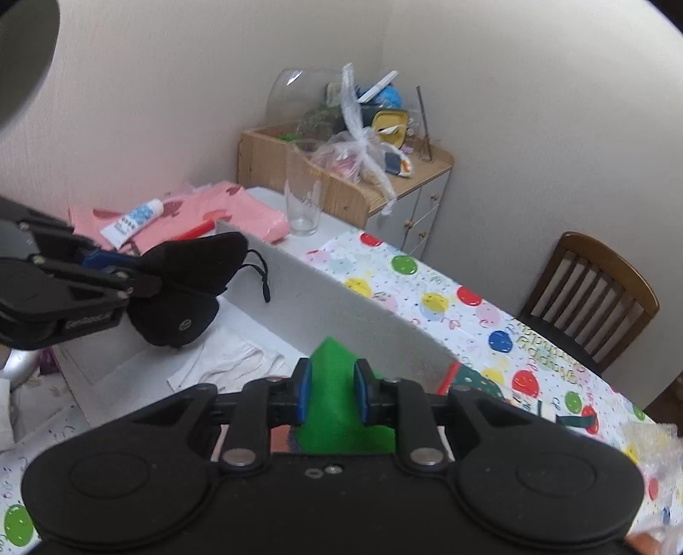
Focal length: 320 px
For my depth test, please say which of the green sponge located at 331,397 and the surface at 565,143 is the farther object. The surface at 565,143
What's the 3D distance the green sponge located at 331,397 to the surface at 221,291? Roughly 18.4 centimetres
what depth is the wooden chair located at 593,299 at Roughly 81.4 centimetres
